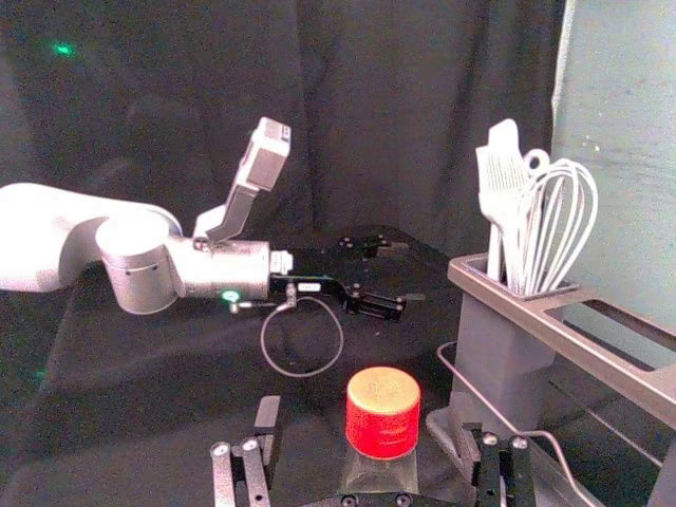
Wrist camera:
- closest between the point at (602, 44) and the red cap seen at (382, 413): the red cap seen at (382, 413)
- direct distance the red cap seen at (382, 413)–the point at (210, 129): 68.9 centimetres
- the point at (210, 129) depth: 72.9 centimetres
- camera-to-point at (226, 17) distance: 66.6 centimetres
